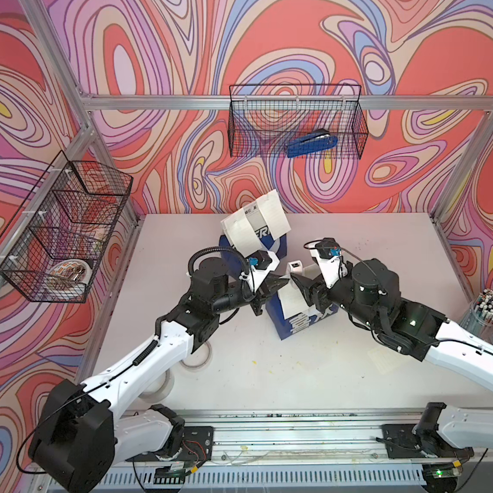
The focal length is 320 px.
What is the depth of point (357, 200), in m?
1.221
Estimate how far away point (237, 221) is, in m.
0.894
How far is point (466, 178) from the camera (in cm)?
109.4
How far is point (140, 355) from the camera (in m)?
0.486
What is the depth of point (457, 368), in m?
0.476
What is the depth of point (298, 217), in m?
1.248
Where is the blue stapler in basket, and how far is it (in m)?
(313, 145), 0.924 m
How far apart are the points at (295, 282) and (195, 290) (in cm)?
19.7
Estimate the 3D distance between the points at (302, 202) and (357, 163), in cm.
25.0
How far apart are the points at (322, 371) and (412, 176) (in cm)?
74.6
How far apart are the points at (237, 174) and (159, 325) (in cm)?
69.2
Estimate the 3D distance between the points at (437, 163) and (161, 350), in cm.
104.8
